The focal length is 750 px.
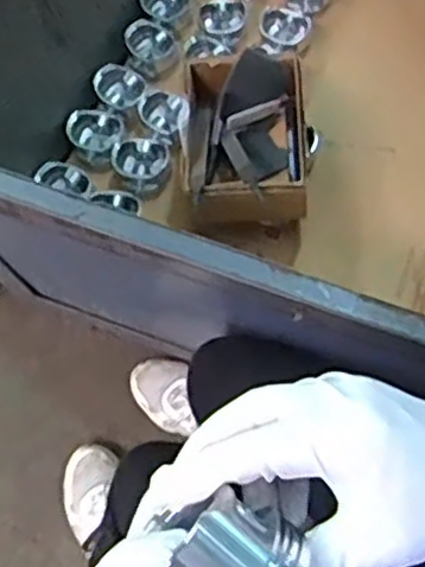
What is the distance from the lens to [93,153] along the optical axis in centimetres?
102.3

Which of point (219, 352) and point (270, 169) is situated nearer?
point (219, 352)

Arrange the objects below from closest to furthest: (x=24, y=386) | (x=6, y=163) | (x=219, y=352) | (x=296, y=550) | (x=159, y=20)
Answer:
1. (x=296, y=550)
2. (x=219, y=352)
3. (x=6, y=163)
4. (x=159, y=20)
5. (x=24, y=386)

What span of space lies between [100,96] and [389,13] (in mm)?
477

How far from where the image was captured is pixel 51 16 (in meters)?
0.910

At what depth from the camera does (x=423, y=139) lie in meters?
1.081

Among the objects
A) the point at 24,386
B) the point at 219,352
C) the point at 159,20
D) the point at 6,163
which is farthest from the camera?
the point at 24,386

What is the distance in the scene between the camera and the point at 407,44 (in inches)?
44.88

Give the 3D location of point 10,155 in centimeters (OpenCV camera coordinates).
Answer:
(-24.1, -15.5, 91.7)

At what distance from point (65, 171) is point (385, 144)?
443 millimetres

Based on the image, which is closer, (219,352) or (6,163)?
(219,352)

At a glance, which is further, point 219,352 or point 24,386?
point 24,386

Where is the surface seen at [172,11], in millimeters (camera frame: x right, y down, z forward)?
(-60, -405, 1088)

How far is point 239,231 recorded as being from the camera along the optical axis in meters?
1.027

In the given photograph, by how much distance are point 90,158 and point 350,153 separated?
1.188 ft

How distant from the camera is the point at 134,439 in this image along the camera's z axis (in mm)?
1185

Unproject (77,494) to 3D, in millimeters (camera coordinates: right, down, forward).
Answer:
(-188, 295, 1133)

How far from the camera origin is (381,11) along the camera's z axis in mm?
1128

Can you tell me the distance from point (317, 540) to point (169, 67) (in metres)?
0.858

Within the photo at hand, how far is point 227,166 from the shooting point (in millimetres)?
958

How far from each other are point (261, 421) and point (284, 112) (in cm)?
68.7

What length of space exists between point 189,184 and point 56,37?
261mm

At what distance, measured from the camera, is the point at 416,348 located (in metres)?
0.529
